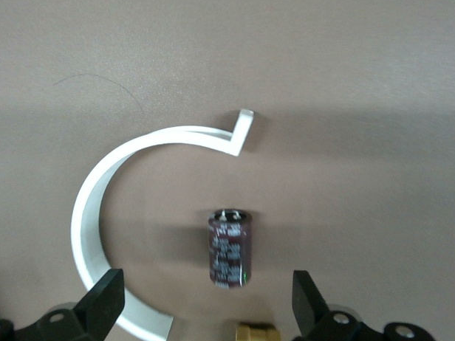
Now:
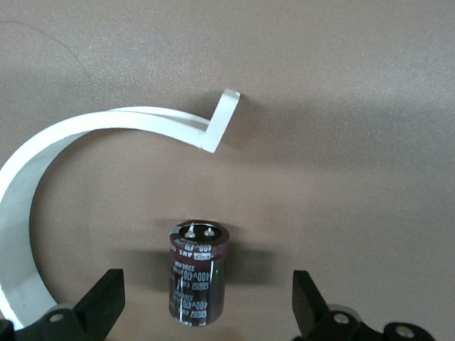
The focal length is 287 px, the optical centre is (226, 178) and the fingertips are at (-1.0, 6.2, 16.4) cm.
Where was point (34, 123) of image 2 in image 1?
[102, 144]
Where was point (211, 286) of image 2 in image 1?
[241, 257]
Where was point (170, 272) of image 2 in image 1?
[210, 247]
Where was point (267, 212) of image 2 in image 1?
[280, 198]
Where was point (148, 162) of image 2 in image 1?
[186, 167]
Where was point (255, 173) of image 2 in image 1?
[269, 169]
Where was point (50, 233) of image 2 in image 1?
[114, 227]
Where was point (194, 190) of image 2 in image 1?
[223, 186]
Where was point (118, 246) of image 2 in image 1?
[167, 233]
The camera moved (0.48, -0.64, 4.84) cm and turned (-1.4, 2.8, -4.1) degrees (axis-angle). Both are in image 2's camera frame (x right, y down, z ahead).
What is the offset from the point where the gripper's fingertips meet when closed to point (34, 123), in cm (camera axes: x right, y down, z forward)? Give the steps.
In image 1: (102, 144)
Lens distortion: small
Without the rotation = (102, 144) rotated by (1.4, -2.8, 4.1) degrees = (88, 126)
Parallax in x = 88 − 34 = 54 px
Pixels from centre = 88 − 226 = -138 px
Depth = (focal length × move right − pixels from centre × move ahead) ÷ parallax = (287 × 0.48 − (-138) × 4.84) ÷ 54 = (137.76 − (-667.92)) ÷ 54 = 805.68 ÷ 54 = 14.9 cm
Right of the camera = (x − centre x) × depth ÷ focal length = (34 − 226) × 14.9 ÷ 287 = -10.0 cm
Down from the camera = (y − centre y) × depth ÷ focal length = (123 − 178) × 14.9 ÷ 287 = -2.9 cm
From the fingertips = (right, down, depth) − fingertips = (-10.0, -2.9, 14.9) − (-1.0, 6.2, 16.4) = (-9.0, -9.1, -1.5) cm
Is that point where the fingertips would close? no
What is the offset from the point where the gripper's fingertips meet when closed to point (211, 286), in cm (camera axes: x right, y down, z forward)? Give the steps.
In image 1: (241, 257)
Lens distortion: small
Without the rotation = (241, 257) rotated by (1.4, -2.8, 4.1) degrees = (222, 250)
Parallax in y = 250 − 286 = -36 px
Pixels from centre = 250 − 178 = 72 px
Depth = (focal length × move down − pixels from centre × move ahead) ÷ parallax = (287 × (-0.64) − 72 × 4.84) ÷ (-36) = (-183.68 − 348.48) ÷ (-36) = -532.16 ÷ (-36) = 14.8 cm
Right of the camera = (x − centre x) × depth ÷ focal length = (211 − 226) × 14.8 ÷ 287 = -0.8 cm
Down from the camera = (y − centre y) × depth ÷ focal length = (286 − 178) × 14.8 ÷ 287 = 5.6 cm
From the fingertips = (right, down, depth) − fingertips = (-0.8, 5.6, 14.8) − (-1.0, 6.2, 16.4) = (0.2, -0.6, -1.6) cm
Is that point where the fingertips would close? yes
